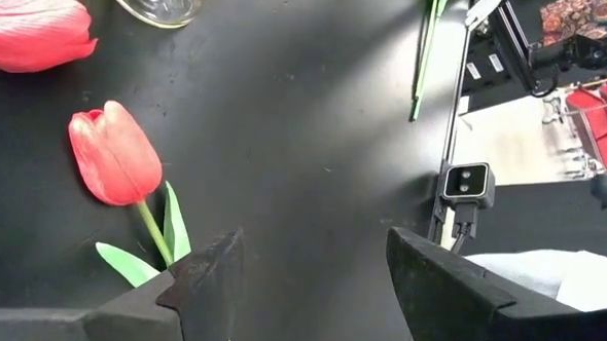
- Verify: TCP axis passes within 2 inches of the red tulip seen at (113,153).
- No
